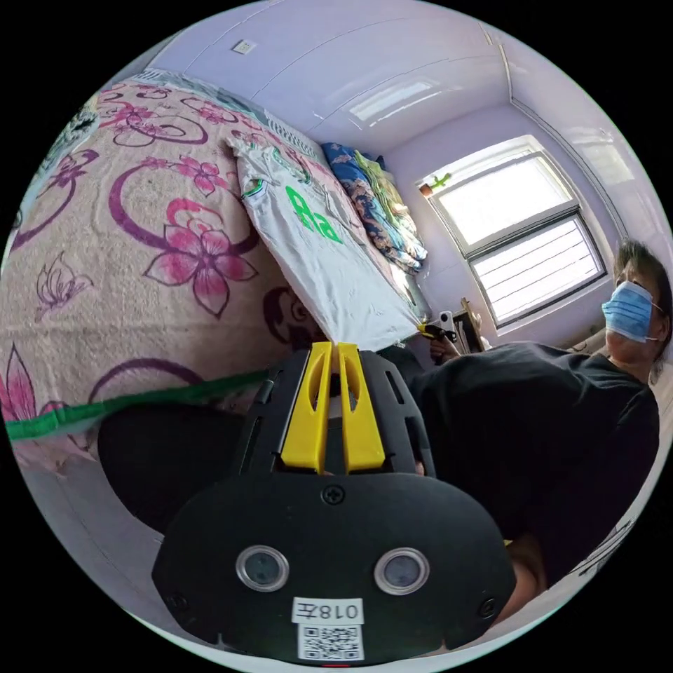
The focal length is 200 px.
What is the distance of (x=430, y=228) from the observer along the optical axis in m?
1.344

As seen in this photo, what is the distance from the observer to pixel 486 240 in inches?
46.75

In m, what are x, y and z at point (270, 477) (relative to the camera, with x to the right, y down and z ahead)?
(-0.021, 0.041, 0.050)

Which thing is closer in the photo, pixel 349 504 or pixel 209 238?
pixel 349 504

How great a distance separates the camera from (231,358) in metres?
0.208

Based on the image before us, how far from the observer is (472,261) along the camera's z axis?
53.07 inches

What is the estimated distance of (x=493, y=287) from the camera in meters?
1.372

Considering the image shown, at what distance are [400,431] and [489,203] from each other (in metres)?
1.992

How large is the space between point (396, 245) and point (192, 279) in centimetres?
106.7

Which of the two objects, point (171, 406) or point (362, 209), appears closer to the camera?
point (171, 406)

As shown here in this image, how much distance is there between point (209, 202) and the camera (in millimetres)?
221

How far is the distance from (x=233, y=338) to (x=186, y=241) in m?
0.133

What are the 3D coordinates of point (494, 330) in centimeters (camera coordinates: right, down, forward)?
(119.6, -9.1, 122.8)

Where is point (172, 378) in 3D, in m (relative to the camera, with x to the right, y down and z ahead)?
(-0.158, 0.034, 0.145)

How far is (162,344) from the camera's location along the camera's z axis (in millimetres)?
136

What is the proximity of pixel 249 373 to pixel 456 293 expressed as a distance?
61.87 inches

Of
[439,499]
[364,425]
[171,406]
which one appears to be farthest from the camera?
[171,406]

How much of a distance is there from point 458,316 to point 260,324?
113.4 cm

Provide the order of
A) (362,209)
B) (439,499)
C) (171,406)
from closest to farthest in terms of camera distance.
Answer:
(439,499) < (171,406) < (362,209)

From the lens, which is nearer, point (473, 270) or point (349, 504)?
point (349, 504)

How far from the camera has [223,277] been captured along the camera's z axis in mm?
204

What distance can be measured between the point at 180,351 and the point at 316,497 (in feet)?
0.604

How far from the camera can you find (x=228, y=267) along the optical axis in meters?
0.213
